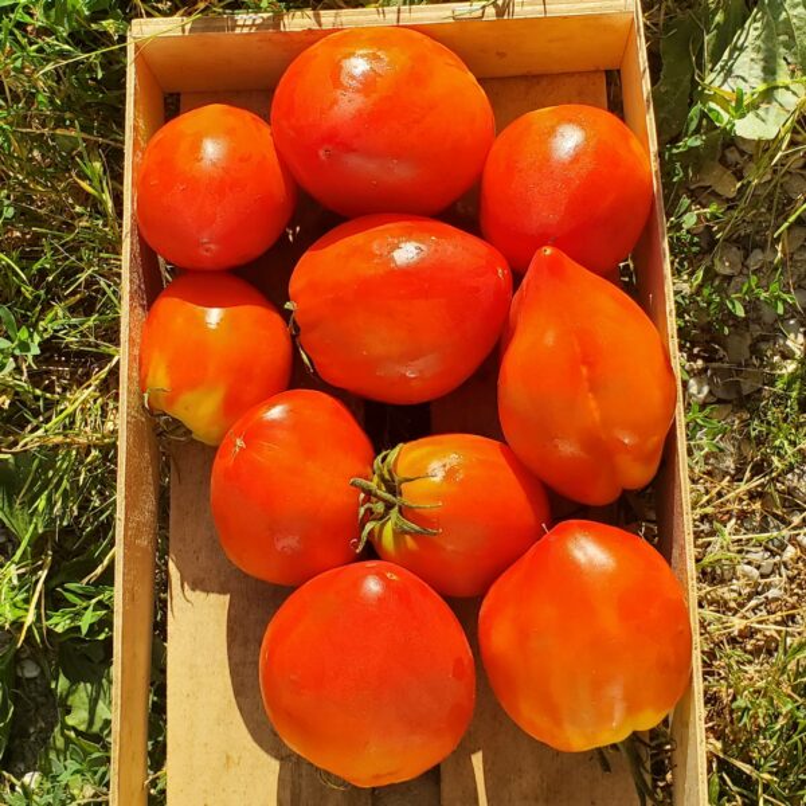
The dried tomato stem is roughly 35 millimetres across.
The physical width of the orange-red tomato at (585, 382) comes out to 77 millimetres.
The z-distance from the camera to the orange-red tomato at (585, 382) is 728 millimetres.
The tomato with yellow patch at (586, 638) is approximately 93 millimetres in width.
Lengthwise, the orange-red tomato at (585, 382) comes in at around 114 millimetres.
